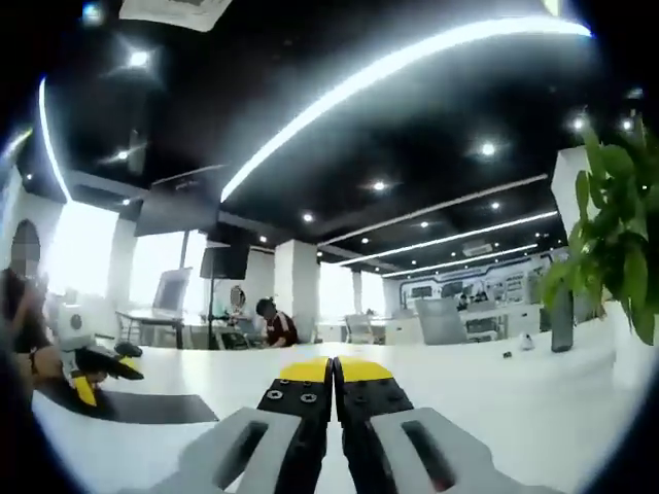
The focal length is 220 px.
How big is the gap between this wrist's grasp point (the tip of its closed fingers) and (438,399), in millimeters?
304

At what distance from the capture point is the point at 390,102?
6.154 ft

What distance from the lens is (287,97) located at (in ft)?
5.79

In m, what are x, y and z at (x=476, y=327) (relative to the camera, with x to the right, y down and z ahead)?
(1.906, 0.961, 2.321)

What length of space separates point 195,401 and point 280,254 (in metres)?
4.72

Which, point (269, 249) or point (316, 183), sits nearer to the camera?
point (316, 183)

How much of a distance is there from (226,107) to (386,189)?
264.9cm

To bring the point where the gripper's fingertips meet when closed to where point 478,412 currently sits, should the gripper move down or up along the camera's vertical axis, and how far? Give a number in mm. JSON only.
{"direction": "down", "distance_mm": 172}

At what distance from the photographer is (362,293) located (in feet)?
17.89

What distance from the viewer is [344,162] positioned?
279.0 centimetres

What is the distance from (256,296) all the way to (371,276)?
9.729ft

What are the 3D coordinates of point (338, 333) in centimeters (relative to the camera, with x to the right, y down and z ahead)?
(8.1, 117.8, 312.2)

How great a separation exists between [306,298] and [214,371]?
417.4cm

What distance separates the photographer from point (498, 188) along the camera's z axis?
2.89 m

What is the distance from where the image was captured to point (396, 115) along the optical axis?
6.732 ft

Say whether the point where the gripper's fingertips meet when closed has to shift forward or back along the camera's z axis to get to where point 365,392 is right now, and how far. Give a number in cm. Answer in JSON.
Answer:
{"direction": "back", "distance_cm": 5.6}

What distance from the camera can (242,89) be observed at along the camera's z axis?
156.0 cm

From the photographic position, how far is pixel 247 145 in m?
2.32

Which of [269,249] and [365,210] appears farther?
[269,249]

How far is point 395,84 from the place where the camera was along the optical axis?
5.425 ft

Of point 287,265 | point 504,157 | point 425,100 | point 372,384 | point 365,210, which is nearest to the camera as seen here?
point 372,384

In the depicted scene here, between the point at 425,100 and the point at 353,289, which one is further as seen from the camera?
the point at 353,289

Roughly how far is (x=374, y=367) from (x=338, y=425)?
0.24 meters

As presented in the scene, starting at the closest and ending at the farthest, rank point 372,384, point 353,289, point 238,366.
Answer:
point 372,384 → point 238,366 → point 353,289

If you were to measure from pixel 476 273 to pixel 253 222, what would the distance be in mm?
6034

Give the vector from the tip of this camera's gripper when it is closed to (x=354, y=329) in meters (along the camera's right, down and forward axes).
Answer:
(0.312, 1.044, 2.952)

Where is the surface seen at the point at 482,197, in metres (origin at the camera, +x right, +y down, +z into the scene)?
(2.890, -1.134, 3.371)
